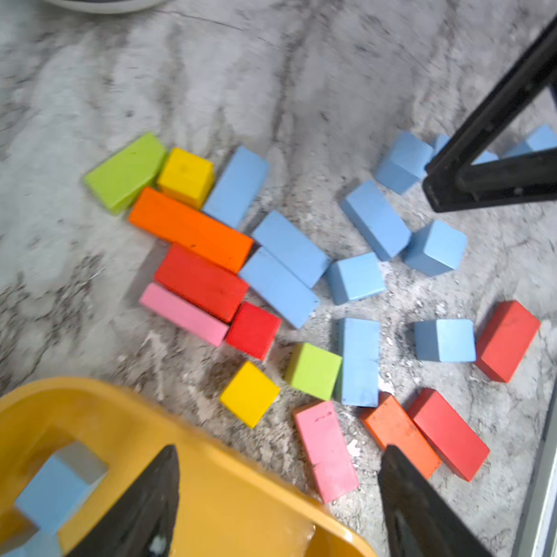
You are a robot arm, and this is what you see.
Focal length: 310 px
Q: Would it be wrong to deny that the matte blue cube at (437, 248) is to the right of the yellow wooden cube at (251, 391), from the camera's perspective?
A: yes
B: no
A: A: yes
Q: Moving a pointer rightward across the image, is the matte blue cube at (437, 248) reached after the yellow wooden cube at (251, 391)?
A: no
B: yes
A: B: yes
